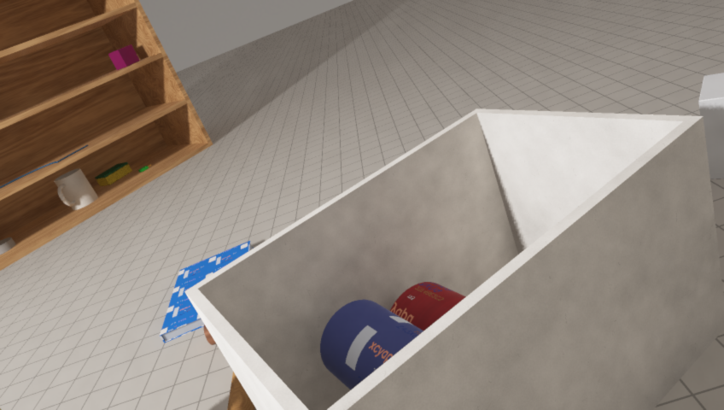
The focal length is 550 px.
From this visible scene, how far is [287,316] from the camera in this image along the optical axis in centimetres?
42.7

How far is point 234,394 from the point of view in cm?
50.4

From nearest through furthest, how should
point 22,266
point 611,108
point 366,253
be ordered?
point 366,253 → point 611,108 → point 22,266

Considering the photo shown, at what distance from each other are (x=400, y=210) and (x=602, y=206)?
0.196 meters

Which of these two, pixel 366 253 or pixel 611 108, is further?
pixel 611 108

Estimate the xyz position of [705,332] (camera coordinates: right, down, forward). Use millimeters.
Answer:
(245, 91, 389)

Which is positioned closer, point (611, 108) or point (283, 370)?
point (283, 370)

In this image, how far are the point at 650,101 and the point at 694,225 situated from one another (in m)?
0.504

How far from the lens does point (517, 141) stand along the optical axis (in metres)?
0.471

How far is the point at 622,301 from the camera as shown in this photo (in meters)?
0.326

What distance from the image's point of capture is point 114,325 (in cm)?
78.3

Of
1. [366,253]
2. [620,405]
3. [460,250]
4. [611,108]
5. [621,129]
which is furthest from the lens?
[611,108]

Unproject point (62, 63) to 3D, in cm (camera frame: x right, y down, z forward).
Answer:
(-86.2, -40.7, 157.2)

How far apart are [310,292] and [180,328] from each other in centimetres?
32.4

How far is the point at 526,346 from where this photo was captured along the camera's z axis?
28.5 cm

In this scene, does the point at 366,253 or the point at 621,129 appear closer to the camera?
the point at 621,129

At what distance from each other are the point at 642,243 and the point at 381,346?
0.173 m

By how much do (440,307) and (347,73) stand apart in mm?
1514

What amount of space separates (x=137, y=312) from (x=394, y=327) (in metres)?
0.553

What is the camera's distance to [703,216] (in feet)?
1.179

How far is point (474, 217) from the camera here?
516mm

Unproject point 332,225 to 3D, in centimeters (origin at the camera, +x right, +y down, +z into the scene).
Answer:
(-2.3, 1.6, 43.5)

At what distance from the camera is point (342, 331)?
39.0cm
